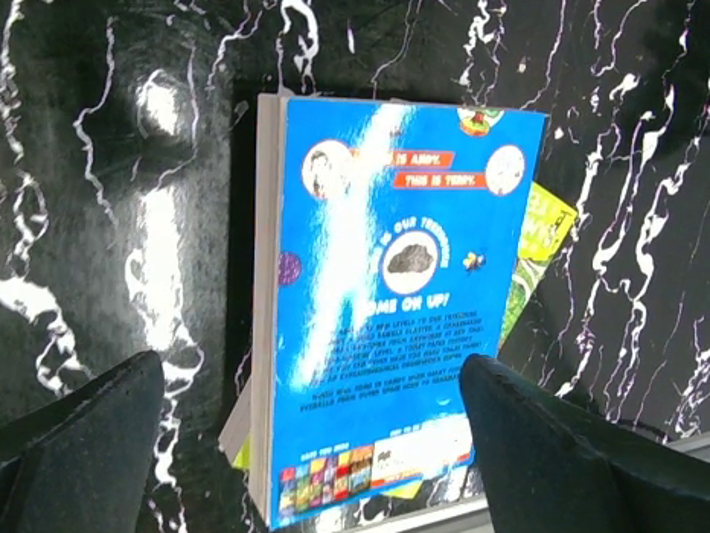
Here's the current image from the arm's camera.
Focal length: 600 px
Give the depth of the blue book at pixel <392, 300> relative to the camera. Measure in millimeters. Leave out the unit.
273

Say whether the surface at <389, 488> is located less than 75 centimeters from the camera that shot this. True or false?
true

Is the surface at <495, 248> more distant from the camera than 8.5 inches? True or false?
true

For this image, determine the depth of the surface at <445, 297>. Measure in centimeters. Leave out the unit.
28.9

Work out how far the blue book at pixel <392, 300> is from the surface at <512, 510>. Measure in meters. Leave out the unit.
0.161

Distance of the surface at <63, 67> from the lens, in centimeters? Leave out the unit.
22.2

